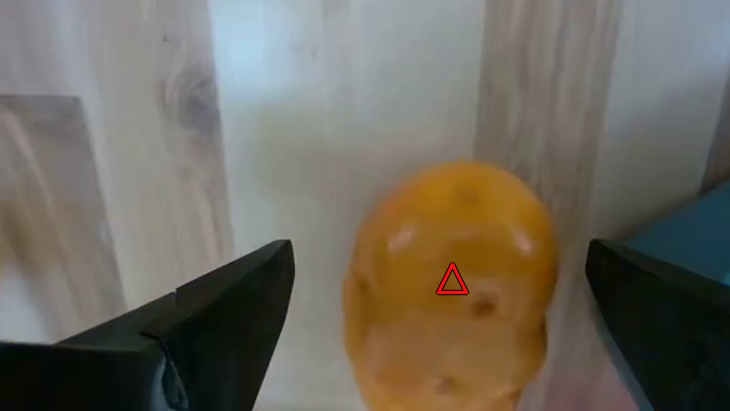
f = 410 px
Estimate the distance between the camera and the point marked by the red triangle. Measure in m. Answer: 0.100m
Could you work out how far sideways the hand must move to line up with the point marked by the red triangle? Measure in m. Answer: right by 0.002m
